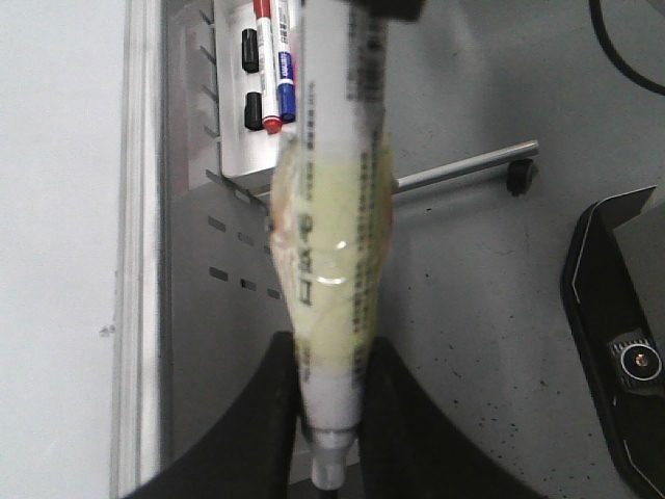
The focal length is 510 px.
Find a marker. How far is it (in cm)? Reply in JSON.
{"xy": [271, 120], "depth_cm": 43.8}
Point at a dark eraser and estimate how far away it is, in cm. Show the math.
Position in the image: (250, 46)
Endpoints: (249, 29), (249, 72)
Size in the image = 72 - 29 = 43 px
Actual size: about 4.2 cm
Depth = focal length * actual size / size in the image = 510 * 4.2 / 43 = 49.8 cm
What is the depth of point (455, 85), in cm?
120.4
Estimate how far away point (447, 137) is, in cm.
117.4
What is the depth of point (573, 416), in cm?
92.7
